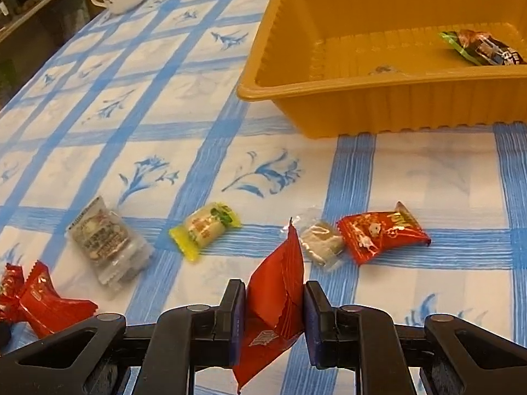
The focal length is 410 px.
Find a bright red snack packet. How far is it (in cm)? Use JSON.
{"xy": [372, 232], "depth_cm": 22.7}
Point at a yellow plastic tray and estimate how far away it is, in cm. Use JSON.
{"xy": [327, 34], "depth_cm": 41.5}
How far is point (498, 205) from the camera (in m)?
0.23
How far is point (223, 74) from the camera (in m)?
0.43
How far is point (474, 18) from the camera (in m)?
0.37
